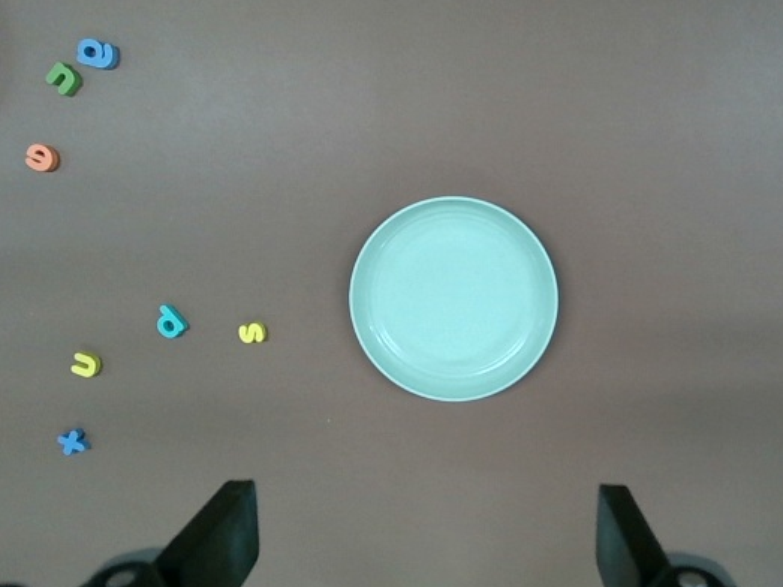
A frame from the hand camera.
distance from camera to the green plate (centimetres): 57
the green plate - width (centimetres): 20
